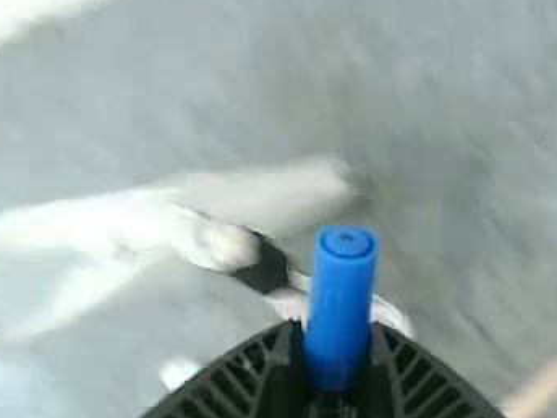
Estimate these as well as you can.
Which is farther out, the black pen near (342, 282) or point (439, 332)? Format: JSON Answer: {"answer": "point (439, 332)"}
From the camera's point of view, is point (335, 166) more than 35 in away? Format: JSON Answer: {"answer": false}
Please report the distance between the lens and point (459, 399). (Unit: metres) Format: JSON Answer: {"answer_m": 0.11}
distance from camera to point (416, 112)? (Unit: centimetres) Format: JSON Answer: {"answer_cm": 40}
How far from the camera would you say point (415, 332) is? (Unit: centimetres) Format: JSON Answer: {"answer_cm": 35}
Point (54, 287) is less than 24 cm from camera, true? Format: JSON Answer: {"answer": false}
